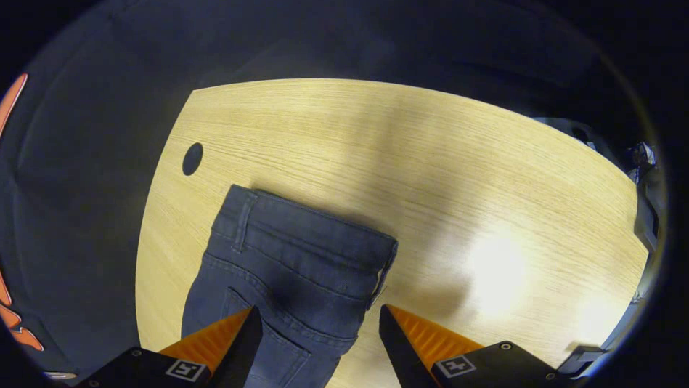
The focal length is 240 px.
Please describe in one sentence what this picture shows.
A folded pair of dark jeans lies on a light wooden tabletop, with two black and orange gripper fingers reaching in from the bottom of the view.

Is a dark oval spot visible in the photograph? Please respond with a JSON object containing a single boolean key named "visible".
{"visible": true}

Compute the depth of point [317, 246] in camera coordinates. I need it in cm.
17.0 centimetres.

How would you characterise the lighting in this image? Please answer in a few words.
Uneven, with bright glare at the lower right.

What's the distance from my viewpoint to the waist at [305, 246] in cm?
17.4 centimetres.

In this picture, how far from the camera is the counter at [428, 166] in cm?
16.6 centimetres.

